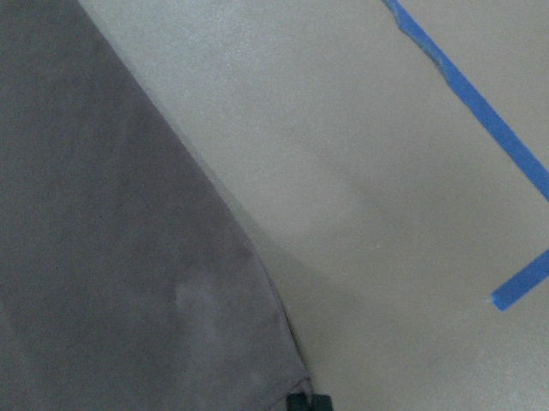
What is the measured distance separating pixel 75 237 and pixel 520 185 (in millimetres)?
234

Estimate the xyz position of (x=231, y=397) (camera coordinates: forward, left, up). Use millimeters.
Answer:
(192, 21, -94)

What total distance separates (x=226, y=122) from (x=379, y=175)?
0.087 metres

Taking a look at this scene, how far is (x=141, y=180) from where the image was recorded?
0.215 meters

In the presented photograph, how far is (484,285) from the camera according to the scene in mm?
197

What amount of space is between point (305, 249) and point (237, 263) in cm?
3.6

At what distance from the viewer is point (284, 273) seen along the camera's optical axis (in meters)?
0.204

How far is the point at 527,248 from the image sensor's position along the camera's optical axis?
198 millimetres

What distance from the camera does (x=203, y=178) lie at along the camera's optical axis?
21.3cm

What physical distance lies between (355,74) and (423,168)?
6.2cm

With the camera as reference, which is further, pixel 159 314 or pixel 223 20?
pixel 223 20

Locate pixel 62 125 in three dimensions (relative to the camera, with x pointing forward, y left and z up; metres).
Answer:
(0.222, 0.120, 0.044)

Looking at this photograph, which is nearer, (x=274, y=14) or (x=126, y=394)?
(x=126, y=394)

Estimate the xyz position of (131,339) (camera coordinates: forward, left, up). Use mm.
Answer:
(203, 74, -69)

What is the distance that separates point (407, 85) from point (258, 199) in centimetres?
10.1

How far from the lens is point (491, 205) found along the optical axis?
0.202 metres

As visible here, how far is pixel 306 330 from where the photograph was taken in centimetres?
19.9

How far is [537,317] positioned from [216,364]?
0.522 feet

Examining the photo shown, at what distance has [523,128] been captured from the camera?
0.206 m

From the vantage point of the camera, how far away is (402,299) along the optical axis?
199 millimetres
